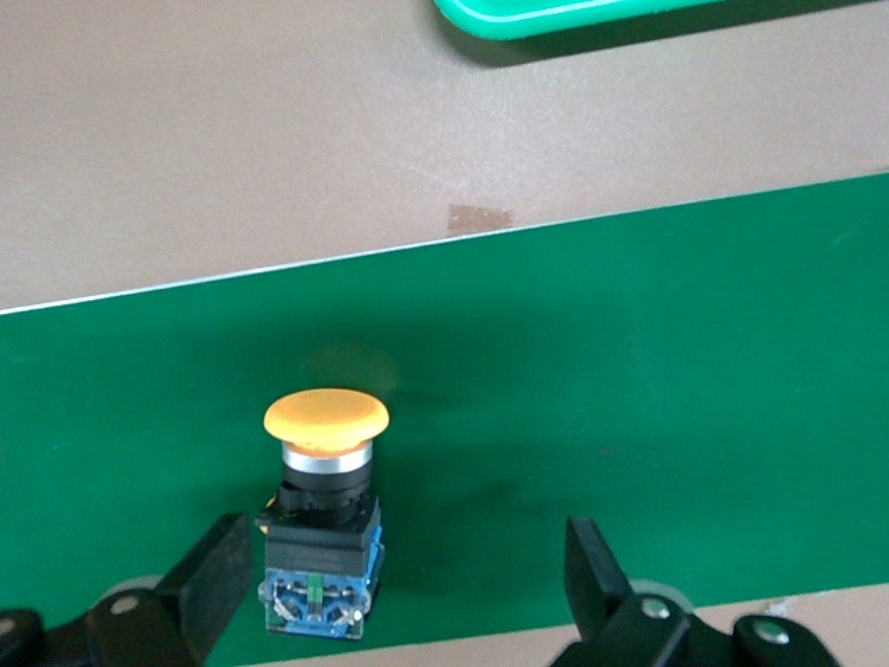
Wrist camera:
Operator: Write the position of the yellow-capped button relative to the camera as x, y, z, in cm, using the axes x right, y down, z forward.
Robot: (-3.8, 2.7, 16.4)
